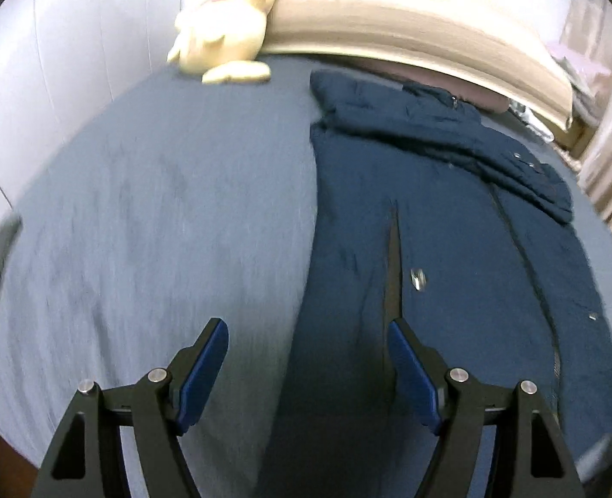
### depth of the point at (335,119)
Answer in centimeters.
27.7 cm

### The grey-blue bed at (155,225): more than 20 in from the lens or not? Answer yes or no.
No

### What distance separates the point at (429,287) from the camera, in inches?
6.6 in

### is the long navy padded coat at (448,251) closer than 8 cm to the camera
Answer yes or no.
No

